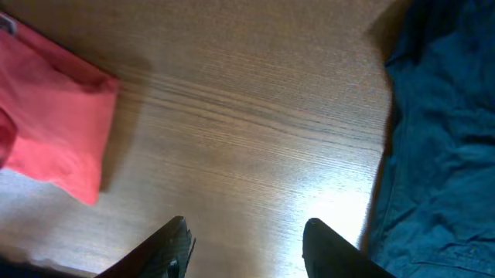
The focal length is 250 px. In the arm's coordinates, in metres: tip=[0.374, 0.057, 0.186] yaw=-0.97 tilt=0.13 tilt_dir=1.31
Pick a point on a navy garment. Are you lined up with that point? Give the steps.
Navy garment: at (431, 234)
Going straight down, the gripper lands at: (261, 112)
Gap right in the image ≈ 0.196 m
Gap up in the image ≈ -0.130 m
Image right, in the arm's axes = (cos(yaw), sin(yaw)) = (cos(-0.97), sin(-0.97)) = (0.565, -0.825)
Image up, in the arm's axes = (-sin(yaw), cos(yaw)) = (0.825, 0.565)
Move = gap right × image right + gap up × image up = 0.196 × (0.565, -0.825) + (-0.130) × (0.825, 0.565) = (0.003, -0.235) m
Goal = tip + move = (0.374, 0.057) + (0.003, -0.235) = (0.377, -0.178) m
Distance to move = √(0.003² + (-0.235)²) = 0.235 m
Lined up (within 0.02 m)? 0.235 ≥ 0.02, so no
